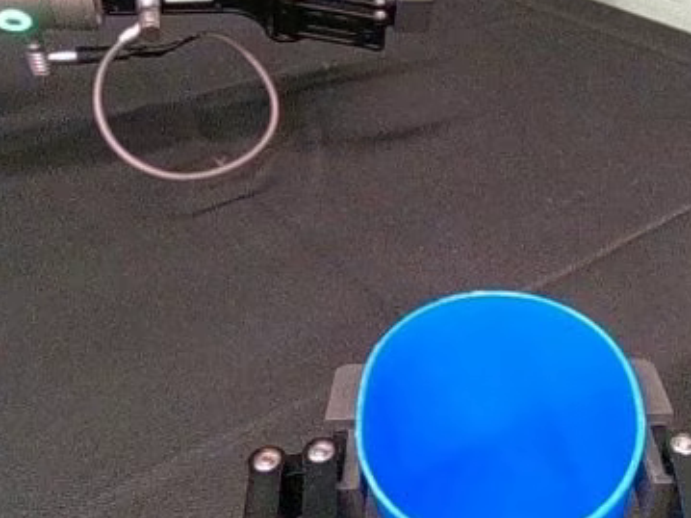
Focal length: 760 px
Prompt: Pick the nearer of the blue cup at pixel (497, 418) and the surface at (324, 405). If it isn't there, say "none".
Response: The blue cup at pixel (497, 418)

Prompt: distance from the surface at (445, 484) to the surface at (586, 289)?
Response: Around 0.132 m

